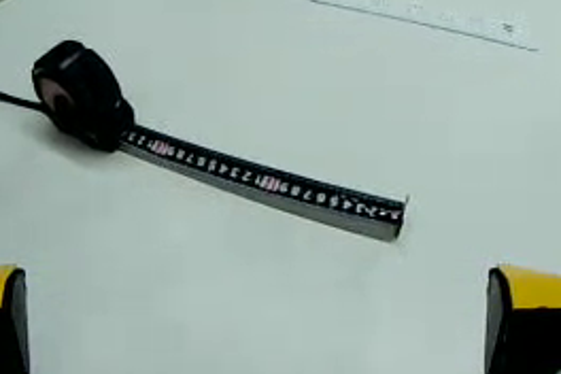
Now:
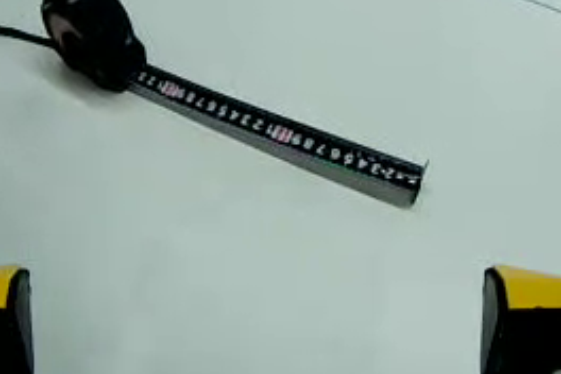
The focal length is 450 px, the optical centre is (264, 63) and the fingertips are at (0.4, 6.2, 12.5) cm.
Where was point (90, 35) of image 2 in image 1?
[80, 98]
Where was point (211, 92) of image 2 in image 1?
[199, 148]
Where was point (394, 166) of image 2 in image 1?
[376, 204]
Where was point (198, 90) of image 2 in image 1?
[187, 147]
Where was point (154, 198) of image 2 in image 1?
[152, 249]
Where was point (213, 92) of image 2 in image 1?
[202, 148]
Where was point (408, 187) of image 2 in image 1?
[391, 222]
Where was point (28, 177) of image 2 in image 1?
[27, 235]
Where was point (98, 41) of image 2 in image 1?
[88, 104]
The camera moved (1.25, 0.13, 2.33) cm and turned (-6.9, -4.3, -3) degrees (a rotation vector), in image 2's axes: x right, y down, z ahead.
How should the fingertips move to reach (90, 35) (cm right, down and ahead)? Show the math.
Match in image 1: (80, 98)
Lens distortion: large, but it mostly cancels out here
With the camera's turn undone = (80, 98) rotated by (6.9, 4.3, 3) degrees = (118, 35)
Parallax in x = 118 - 90 = 28 px
Pixels from centre = 118 - 264 = -146 px
Depth = (focal length * move right - pixels from centre * move ahead) / parallax = (450 * 1.25 - (-146) * 2.33) / 28 = (562.5 - (-340.18)) / 28 = 902.68 / 28 = 32.2 cm
Right of the camera: about -13.2 cm
Down from the camera: about -2.1 cm
From the fingertips = (right, down, depth) - fingertips = (-13.2, -2.1, 32.2) - (0.4, 6.2, 12.5) = (-13.6, -8.3, 19.7) cm
Between the fingers? no
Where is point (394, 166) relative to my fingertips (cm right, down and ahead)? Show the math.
Match in image 1: (376, 204)
Lens distortion: too large to triangulate
Estimated depth: about 28.6 cm
Right of the camera: about 8.6 cm
Down from the camera: about 6.9 cm
From the fingertips = (right, down, depth) - fingertips = (8.6, 6.9, 28.6) - (0.4, 6.2, 12.5) = (8.2, 0.7, 16.1) cm
Between the fingers? no
